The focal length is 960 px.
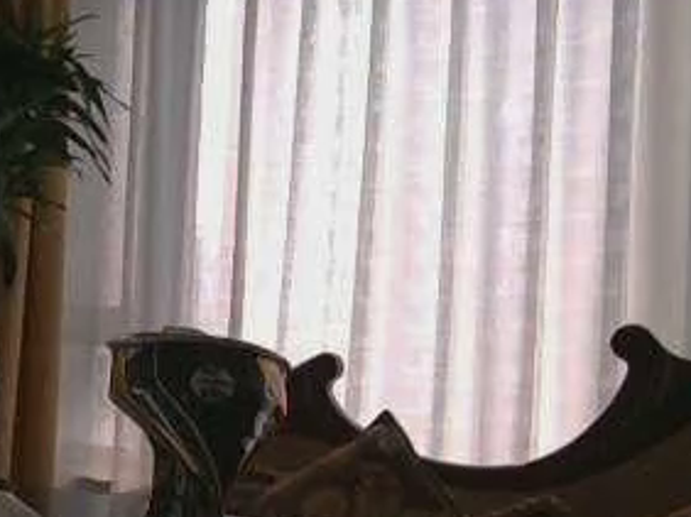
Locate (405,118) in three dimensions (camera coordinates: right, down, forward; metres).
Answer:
(0.141, -0.341, 2.488)

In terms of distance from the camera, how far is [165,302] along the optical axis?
269.7 centimetres

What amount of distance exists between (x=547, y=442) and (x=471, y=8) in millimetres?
1049

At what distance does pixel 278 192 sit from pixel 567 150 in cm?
73.1

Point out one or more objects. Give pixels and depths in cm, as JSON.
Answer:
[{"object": "can", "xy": [185, 493], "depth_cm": 24.2}]

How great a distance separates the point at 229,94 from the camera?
2.691 meters

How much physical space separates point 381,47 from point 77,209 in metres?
1.024

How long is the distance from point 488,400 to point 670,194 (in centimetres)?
59.7

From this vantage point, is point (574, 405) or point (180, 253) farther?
point (180, 253)

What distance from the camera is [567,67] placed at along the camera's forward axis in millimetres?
2352

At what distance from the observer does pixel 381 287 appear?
245.5cm

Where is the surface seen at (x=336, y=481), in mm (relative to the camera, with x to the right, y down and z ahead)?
(-12, 345, 1474)

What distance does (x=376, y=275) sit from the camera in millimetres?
2465

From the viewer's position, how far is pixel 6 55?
208.0 centimetres

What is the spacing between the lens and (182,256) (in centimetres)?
269.7

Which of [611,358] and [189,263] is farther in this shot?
[189,263]

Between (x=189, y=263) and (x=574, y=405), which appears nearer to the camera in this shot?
(x=574, y=405)

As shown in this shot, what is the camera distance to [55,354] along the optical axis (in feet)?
9.073
